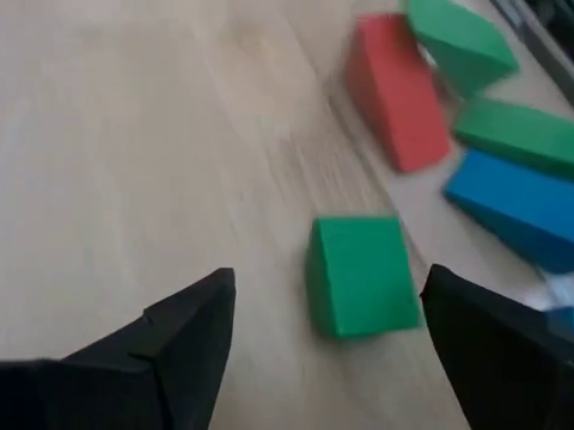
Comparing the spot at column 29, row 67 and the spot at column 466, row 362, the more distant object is the spot at column 29, row 67.
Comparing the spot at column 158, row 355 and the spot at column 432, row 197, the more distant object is the spot at column 432, row 197.
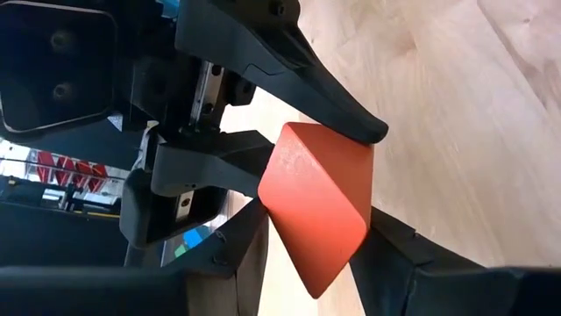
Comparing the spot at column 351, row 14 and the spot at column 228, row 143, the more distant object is the spot at column 351, row 14.
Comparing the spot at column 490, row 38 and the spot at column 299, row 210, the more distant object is the spot at column 490, row 38.
